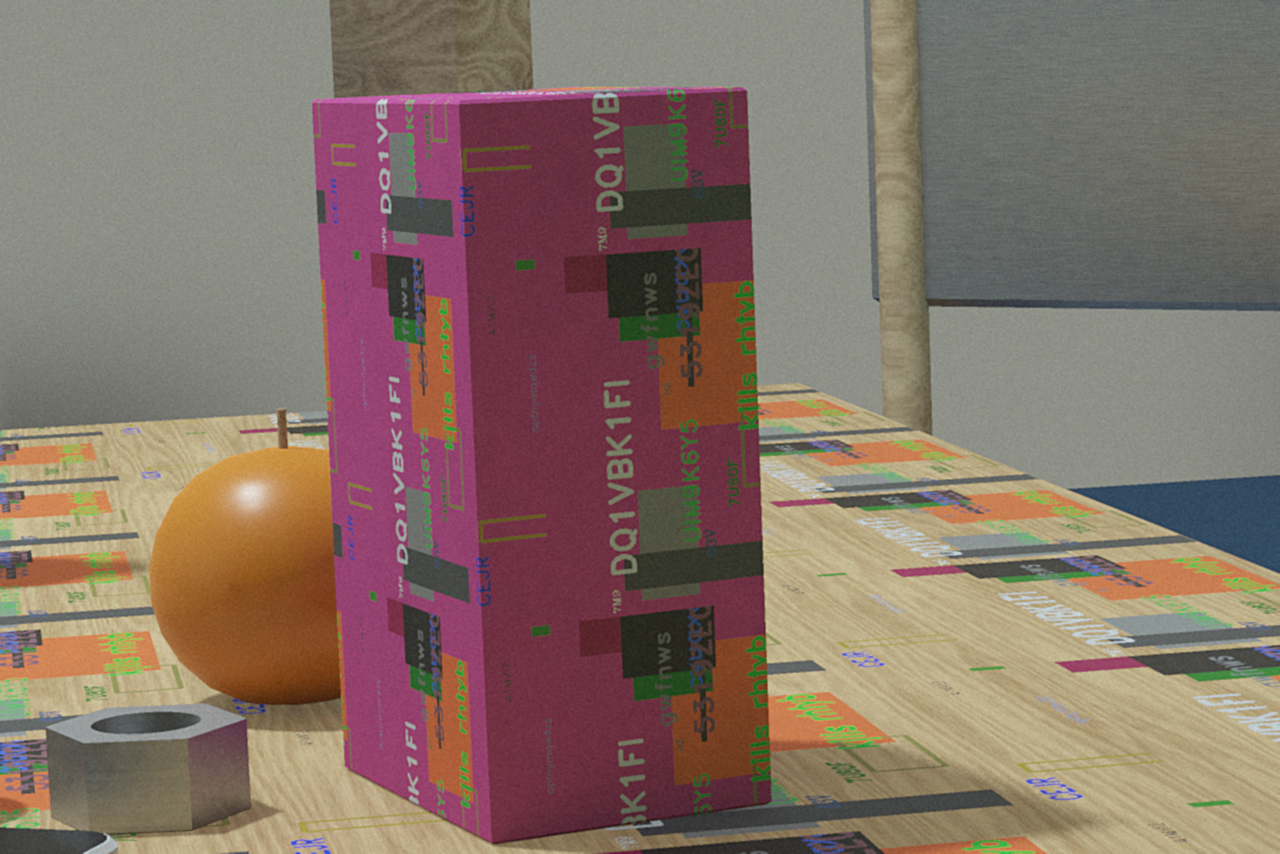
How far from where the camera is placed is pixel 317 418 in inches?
59.91

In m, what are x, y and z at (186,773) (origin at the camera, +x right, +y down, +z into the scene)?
(-0.098, 0.075, 0.730)

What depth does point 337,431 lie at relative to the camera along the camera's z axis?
772mm

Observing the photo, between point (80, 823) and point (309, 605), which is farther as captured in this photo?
point (309, 605)

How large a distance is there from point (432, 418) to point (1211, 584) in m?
0.351

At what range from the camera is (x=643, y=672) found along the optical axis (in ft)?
2.358

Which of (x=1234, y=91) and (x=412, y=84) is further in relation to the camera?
(x=412, y=84)

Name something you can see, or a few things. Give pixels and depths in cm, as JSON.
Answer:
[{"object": "box", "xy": [545, 453], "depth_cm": 70.4}]

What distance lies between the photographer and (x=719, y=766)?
2.390 ft

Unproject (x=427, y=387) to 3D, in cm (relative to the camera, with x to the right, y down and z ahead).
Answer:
(-4.5, -0.8, 71.9)

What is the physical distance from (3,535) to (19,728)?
0.350 metres

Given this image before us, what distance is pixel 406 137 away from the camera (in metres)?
0.717

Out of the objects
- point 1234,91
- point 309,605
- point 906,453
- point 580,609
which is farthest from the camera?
point 1234,91

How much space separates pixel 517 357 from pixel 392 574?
0.073 m

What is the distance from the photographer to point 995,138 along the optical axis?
1876 millimetres

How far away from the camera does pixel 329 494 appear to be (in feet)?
2.763

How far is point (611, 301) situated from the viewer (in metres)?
0.708

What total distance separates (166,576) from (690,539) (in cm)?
18.0
